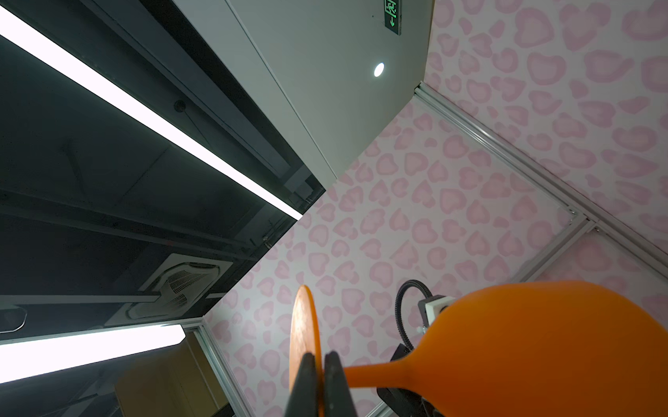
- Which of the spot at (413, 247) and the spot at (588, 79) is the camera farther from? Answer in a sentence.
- I'd go with the spot at (413, 247).
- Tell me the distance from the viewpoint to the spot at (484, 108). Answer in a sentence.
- It's roughly 747 millimetres from the lens.
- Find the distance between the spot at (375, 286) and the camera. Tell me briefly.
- Close to 788 millimetres.
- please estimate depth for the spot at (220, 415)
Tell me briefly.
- Approximately 831 millimetres.
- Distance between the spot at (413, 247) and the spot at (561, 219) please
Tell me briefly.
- Around 364 millimetres, point to point.
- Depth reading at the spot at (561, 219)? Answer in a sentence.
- Its depth is about 712 millimetres.
